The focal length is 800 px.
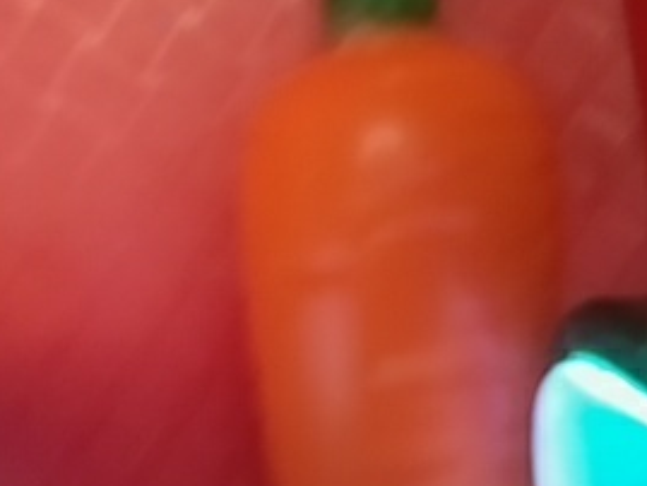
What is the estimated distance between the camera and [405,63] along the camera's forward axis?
8.0 cm

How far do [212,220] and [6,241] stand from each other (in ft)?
0.085

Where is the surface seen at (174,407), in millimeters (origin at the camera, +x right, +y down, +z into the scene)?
(-18, 21, 100)

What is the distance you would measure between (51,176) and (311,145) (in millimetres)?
36

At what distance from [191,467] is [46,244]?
0.033 m

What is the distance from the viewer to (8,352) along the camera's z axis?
0.098 m

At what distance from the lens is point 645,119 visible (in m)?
0.099

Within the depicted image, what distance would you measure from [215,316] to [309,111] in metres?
0.031

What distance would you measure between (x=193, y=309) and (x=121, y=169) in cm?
1.9

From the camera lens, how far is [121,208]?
96 mm

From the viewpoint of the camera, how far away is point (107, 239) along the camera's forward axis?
3.80 inches

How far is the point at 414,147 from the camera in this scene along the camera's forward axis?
79 mm

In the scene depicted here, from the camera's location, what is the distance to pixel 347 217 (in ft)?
0.260

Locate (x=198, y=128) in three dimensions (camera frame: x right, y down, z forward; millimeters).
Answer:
(-15, -14, 95)

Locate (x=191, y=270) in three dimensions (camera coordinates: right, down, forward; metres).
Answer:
(-0.016, 0.004, 0.098)

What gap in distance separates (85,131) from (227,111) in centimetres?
1.8

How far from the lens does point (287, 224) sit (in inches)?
3.21

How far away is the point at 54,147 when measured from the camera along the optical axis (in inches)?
3.72
